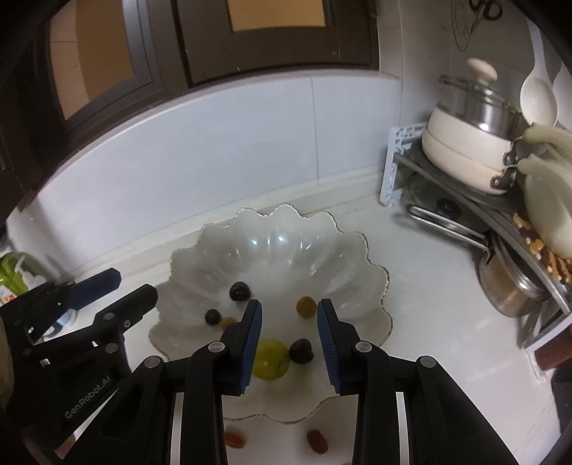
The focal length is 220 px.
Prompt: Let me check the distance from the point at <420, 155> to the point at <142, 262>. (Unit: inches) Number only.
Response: 20.7

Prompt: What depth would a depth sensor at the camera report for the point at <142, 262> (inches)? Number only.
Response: 13.9

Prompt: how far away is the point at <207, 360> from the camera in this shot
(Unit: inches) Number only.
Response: 2.7

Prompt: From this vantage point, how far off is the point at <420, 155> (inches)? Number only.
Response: 11.3

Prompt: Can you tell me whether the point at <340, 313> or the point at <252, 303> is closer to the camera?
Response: point at <252, 303>

